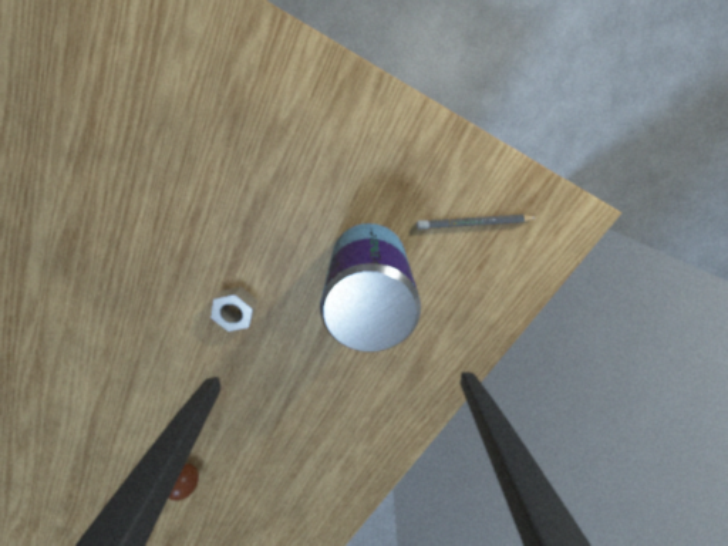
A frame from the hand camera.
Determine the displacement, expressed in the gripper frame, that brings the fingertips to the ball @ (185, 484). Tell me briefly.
Approximately 8.4 inches left, 12.9 inches down and 7.4 inches forward.
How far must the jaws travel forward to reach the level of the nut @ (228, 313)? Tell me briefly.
Approximately 8.3 inches.
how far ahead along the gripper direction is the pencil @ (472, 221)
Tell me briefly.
Roughly 8.0 inches.
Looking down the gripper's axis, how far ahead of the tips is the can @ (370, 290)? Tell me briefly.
About 4.1 inches.
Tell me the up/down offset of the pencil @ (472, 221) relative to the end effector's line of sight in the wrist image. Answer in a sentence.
It's 0.4 inches up.
